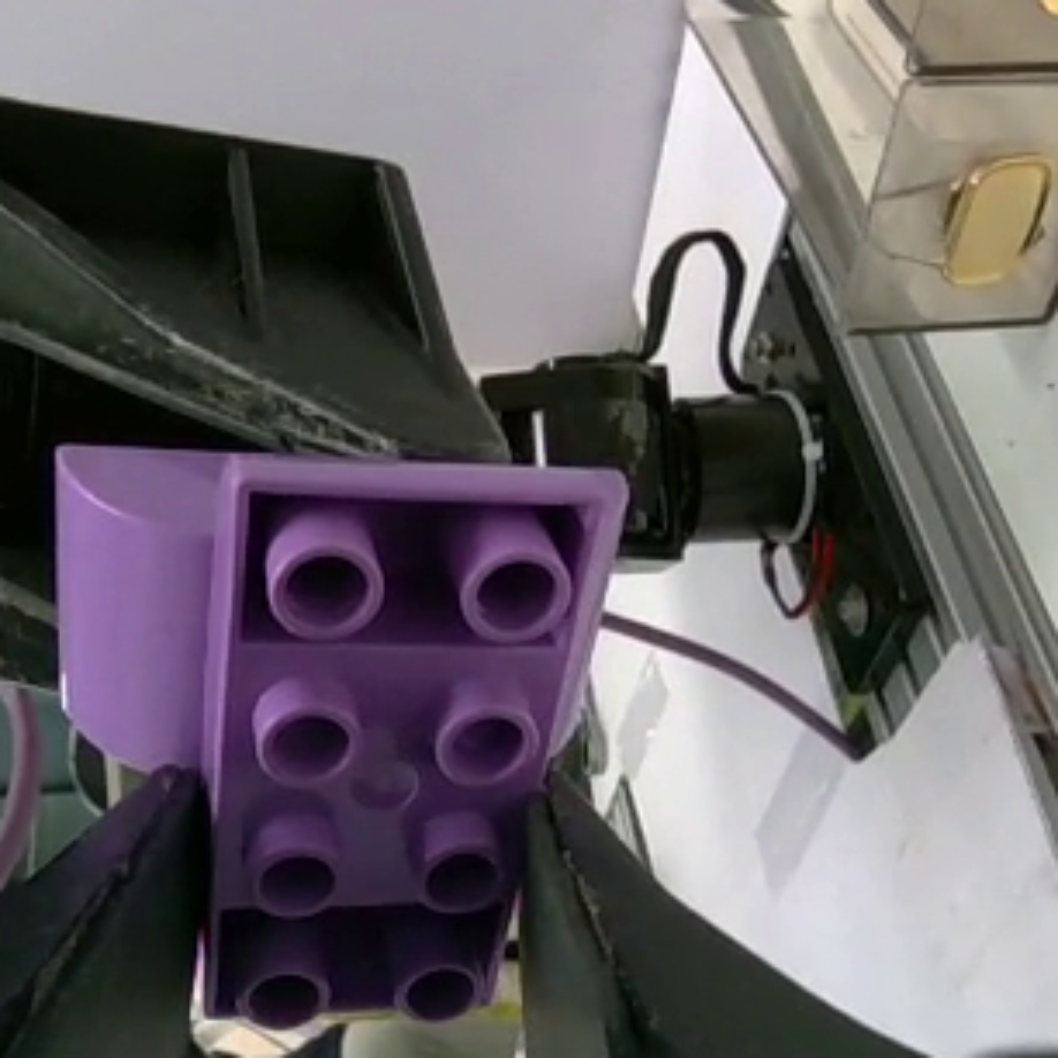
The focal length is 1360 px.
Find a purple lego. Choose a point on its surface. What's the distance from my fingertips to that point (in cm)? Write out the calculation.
Where the fingertips would meet: at (368, 790), depth ~ 14.9 cm
Purple lego: at (350, 637), depth ~ 12.4 cm
Ahead = object depth - fingertip depth = 12.4 - 14.9 = -2.5 cm
Right of the fingertips ~ -0.1 cm
Down from the fingertips ~ -1.7 cm
Total distance = sqrt(ahead**2 + right**2 + down**2) = sqrt((-2.5)**2 + (-0.1)**2 + (-1.7)**2) = 3.0 cm
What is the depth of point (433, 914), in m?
0.14
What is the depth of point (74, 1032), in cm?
8.7
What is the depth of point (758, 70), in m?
0.62
